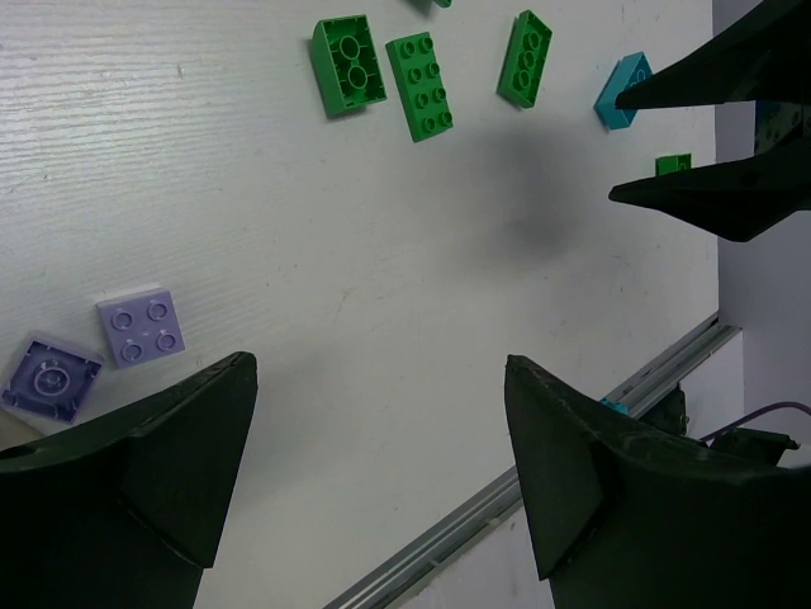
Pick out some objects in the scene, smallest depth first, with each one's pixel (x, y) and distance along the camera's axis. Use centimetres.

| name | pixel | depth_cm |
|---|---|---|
| blue toy brick | [52, 378] | 22.1 |
| blue toy brick | [142, 327] | 24.0 |
| green toy brick | [345, 60] | 28.4 |
| green toy brick | [422, 93] | 32.6 |
| green toy brick | [527, 53] | 38.6 |

